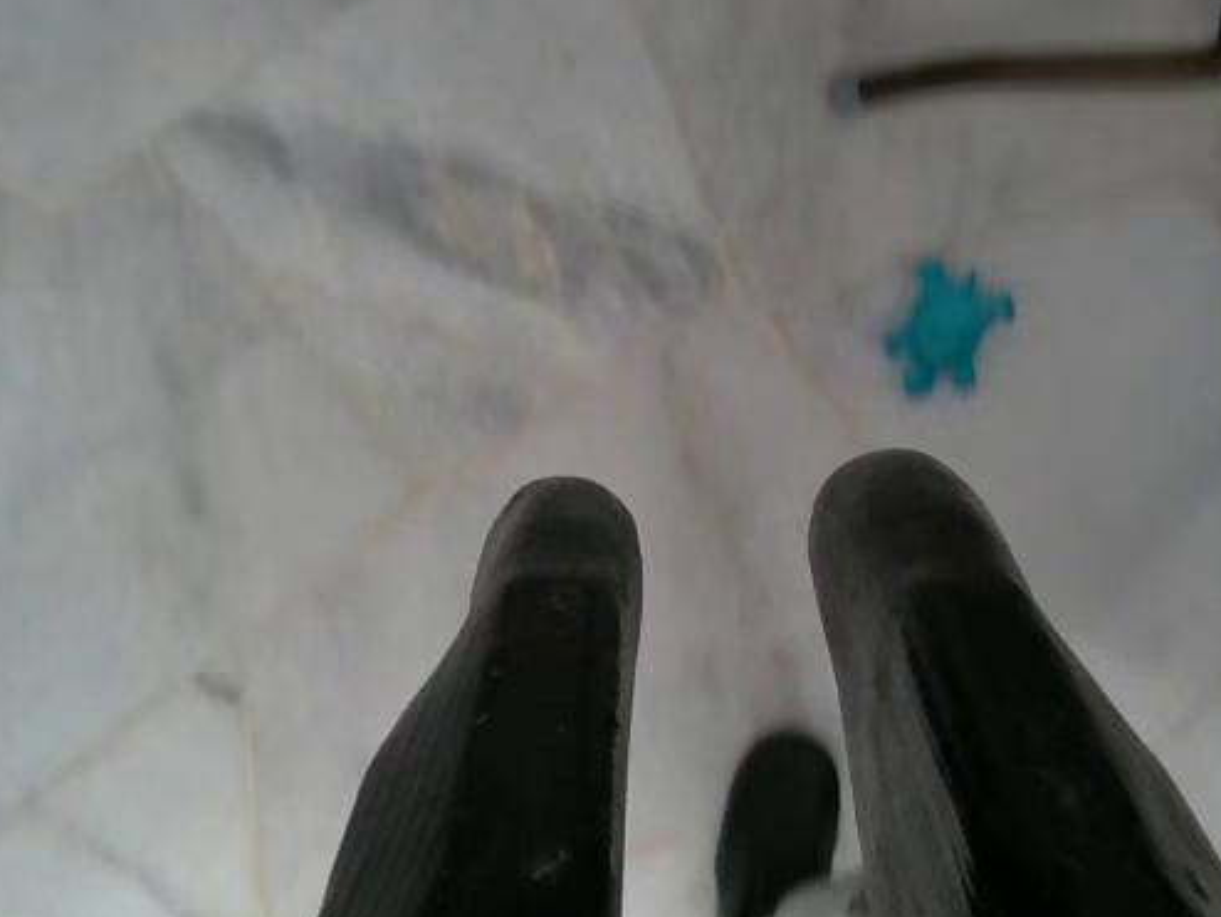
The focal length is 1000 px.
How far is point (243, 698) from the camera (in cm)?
64.3
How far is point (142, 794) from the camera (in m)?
0.637
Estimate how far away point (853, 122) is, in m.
0.686
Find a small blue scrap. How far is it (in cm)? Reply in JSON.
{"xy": [937, 344], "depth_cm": 64.8}
